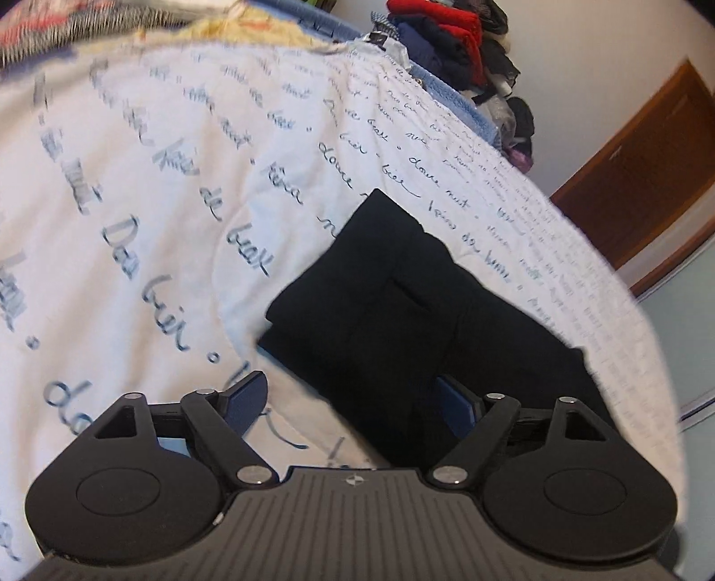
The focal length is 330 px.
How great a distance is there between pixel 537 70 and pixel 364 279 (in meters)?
2.54

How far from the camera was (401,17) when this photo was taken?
4.455 ft

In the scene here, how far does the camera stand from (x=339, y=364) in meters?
0.17

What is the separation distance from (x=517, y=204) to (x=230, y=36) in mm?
594

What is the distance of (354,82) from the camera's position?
0.44m

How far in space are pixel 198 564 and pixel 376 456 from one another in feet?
0.45

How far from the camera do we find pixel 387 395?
16.9 cm

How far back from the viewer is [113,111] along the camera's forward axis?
17.7cm

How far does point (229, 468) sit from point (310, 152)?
27.1cm

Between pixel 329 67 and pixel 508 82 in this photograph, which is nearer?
pixel 329 67

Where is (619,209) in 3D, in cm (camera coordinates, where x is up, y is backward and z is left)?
(72.9, -197.6, -210.3)

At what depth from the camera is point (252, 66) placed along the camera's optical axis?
307 mm

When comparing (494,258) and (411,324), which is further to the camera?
(494,258)

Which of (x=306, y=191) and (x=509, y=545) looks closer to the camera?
(x=509, y=545)

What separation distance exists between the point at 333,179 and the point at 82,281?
0.21m

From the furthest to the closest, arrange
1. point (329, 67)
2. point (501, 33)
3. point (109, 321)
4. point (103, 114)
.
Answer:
1. point (501, 33)
2. point (329, 67)
3. point (103, 114)
4. point (109, 321)

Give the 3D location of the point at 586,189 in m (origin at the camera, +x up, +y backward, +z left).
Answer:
(0.861, -2.026, -1.786)

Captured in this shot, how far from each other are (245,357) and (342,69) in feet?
1.65

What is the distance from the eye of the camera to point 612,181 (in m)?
1.89

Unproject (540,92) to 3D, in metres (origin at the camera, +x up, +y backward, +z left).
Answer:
(1.492, -1.778, -1.327)

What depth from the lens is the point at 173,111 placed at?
20.7cm

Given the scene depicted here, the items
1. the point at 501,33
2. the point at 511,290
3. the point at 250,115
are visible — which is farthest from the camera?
the point at 501,33

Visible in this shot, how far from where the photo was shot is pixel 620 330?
0.52 m
